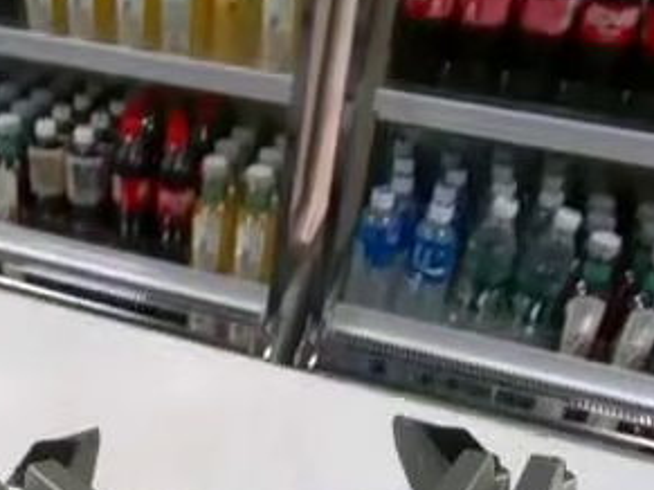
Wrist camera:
- What depth does the camera see the spot at pixel 261,14 at in cm?
= 99.7
- In this picture, how far from the camera is the spot at pixel 567,88 in cm?
= 97.5
- How distant is the spot at pixel 567,88 from the spot at pixel 144,457 in cm?
= 82.2
- depth of the spot at pixel 144,457
[cm]
= 29.3
- depth from camera for the spot at pixel 270,477
[cm]
= 29.5
- Which sits further from the lens, the spot at pixel 205,387 or the spot at pixel 205,178?
= spot at pixel 205,178
- Tell me the distance from the viewpoint to the spot at pixel 486,232. [cm]
= 104.5
